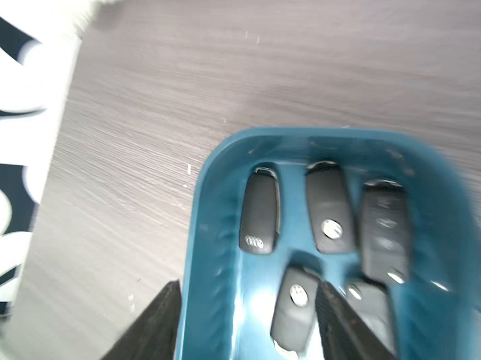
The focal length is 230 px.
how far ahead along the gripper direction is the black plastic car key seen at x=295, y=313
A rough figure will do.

Roughly 5 cm.

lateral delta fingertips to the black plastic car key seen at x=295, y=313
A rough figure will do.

3 cm right.

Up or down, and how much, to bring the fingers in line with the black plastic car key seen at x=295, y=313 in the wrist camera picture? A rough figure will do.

Around 9 cm down, I think.

